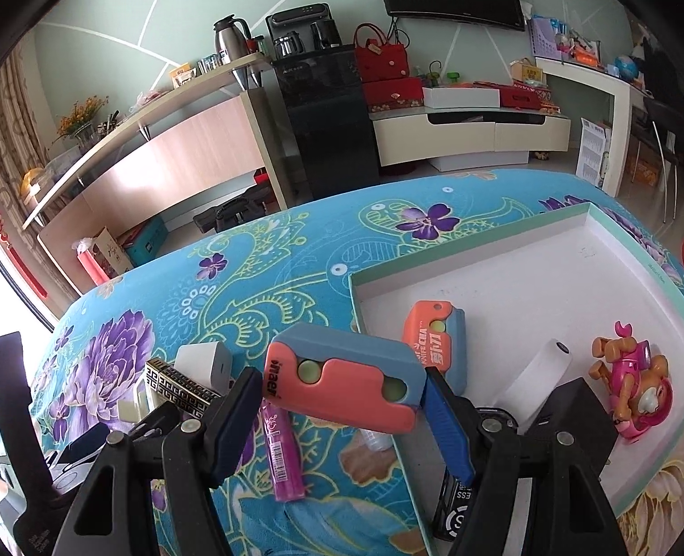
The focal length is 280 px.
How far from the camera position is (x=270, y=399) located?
4.03 inches

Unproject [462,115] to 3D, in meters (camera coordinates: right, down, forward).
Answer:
(0.577, -0.793, 1.064)

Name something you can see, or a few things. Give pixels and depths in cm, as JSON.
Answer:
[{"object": "pink-blue case", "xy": [344, 380], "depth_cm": 10.3}]

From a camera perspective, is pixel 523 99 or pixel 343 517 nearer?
pixel 343 517

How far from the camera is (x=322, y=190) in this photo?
120.4 centimetres

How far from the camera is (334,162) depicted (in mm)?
1128

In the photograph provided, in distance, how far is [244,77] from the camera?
674 millimetres

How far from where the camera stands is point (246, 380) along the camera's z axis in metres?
0.092

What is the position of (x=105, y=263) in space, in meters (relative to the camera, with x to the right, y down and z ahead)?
(-1.166, -0.102, 0.986)

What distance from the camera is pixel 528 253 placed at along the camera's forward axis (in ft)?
0.701

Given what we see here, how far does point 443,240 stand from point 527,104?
63.17 inches

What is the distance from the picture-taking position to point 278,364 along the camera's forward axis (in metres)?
0.106

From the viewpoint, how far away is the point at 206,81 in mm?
623

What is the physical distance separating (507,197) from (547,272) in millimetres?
126

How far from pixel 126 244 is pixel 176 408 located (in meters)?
1.510

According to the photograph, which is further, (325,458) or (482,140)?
(482,140)
